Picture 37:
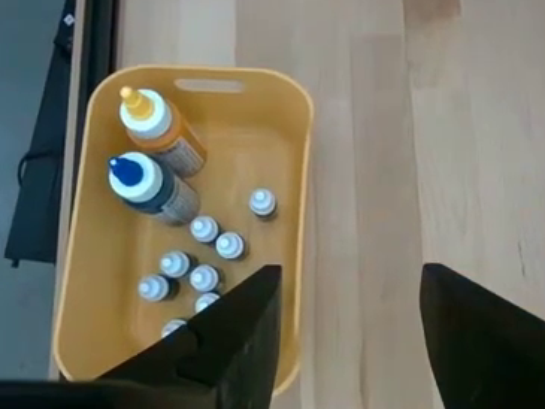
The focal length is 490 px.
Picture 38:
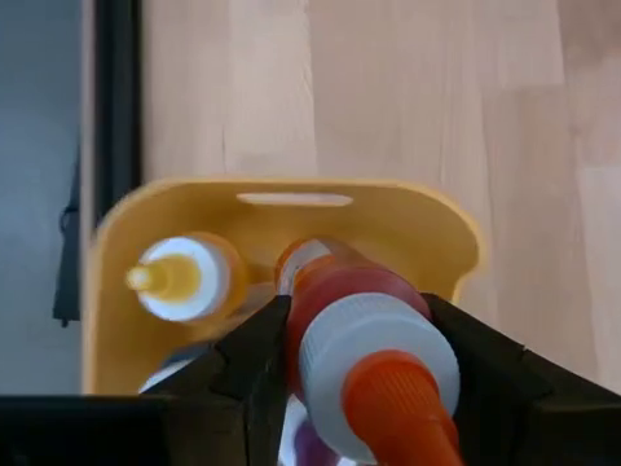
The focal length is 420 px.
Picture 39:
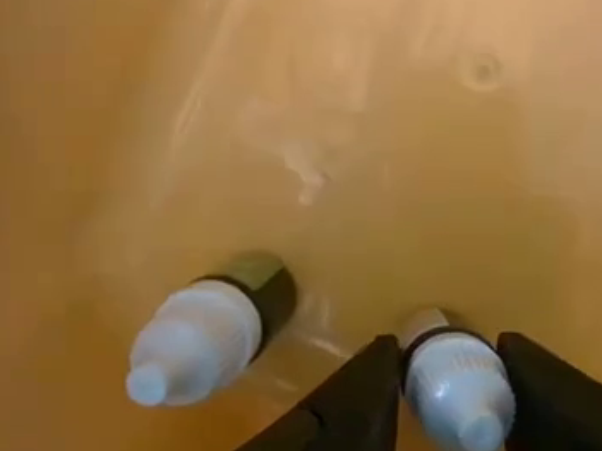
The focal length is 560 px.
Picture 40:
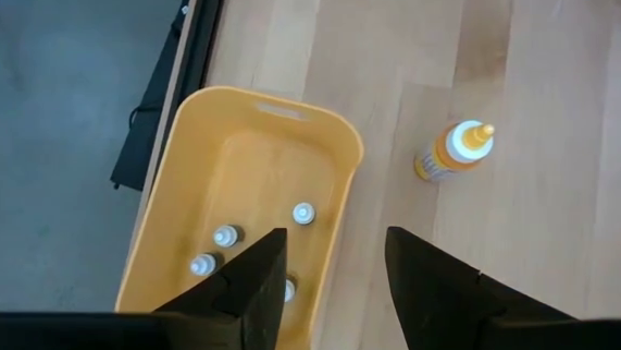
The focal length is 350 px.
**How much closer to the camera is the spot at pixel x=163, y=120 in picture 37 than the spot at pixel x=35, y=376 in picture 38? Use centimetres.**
78.3

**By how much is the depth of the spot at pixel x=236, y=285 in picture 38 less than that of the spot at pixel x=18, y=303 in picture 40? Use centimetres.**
99.6

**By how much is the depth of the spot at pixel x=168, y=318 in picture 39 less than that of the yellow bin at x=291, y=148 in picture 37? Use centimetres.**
27.7

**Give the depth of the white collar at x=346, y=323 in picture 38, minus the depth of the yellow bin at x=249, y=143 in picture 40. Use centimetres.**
-26.5

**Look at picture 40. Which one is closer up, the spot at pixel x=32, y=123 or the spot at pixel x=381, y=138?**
spot at pixel x=381, y=138

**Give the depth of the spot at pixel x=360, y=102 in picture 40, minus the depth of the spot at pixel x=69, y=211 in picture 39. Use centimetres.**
22.1

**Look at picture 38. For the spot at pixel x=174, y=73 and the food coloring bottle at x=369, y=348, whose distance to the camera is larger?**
spot at pixel x=174, y=73

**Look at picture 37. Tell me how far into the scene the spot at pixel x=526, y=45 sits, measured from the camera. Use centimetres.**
38.0

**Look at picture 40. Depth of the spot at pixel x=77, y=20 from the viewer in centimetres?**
131.1

